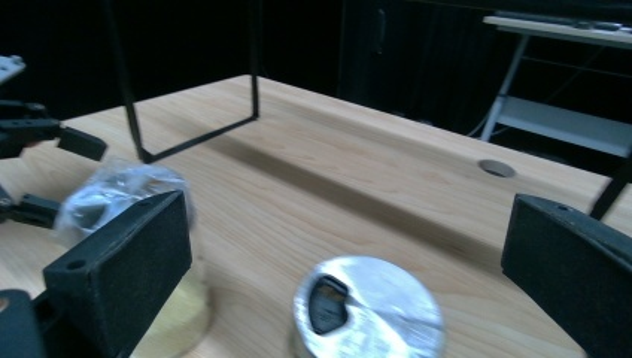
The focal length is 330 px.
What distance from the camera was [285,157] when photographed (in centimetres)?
42.7

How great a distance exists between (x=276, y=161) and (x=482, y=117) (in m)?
1.84

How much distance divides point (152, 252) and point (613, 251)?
0.09 metres

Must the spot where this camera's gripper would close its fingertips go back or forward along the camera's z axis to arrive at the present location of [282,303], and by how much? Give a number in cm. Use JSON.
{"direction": "forward", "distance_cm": 12.8}

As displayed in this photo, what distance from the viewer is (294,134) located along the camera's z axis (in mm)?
486

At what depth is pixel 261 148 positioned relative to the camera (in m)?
0.44

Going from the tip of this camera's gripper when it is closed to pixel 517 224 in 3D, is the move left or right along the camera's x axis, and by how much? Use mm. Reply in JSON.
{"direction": "right", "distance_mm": 44}

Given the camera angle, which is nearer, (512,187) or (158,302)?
(158,302)

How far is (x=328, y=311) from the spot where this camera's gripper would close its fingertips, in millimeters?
43

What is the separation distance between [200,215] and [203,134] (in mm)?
178

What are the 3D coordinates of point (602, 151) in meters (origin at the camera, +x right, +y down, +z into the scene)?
(1.279, -0.122, 1.430)

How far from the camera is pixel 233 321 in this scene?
8.88 inches

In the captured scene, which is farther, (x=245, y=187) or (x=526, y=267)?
(x=245, y=187)

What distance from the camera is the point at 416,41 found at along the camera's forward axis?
6.430 feet

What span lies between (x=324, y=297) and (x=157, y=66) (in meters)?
1.33

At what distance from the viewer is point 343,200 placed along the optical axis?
1.165 ft

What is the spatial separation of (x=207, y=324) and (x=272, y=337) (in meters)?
0.05

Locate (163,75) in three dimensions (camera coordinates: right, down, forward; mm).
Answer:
(-589, -400, 1247)

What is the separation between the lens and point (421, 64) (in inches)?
78.97

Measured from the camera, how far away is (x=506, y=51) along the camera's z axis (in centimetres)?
171.0

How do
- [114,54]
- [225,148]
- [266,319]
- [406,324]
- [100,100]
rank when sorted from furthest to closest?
[100,100], [225,148], [114,54], [266,319], [406,324]

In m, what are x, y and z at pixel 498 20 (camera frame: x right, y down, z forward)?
(0.716, -0.620, 1.256)

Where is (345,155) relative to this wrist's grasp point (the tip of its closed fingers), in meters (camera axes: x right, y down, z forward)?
(0.032, -0.038, 0.331)

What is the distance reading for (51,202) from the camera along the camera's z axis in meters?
0.26

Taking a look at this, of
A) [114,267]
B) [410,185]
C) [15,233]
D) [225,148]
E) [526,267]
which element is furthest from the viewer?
[225,148]

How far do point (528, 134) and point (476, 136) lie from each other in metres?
0.26

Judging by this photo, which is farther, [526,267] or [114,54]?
[114,54]
